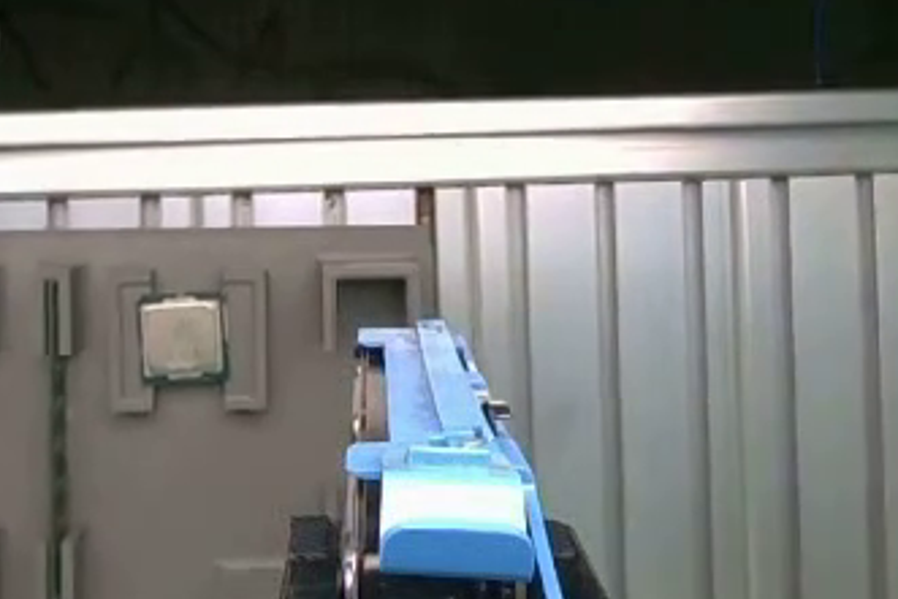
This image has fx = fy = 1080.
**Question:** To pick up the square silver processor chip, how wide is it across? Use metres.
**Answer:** 0.035

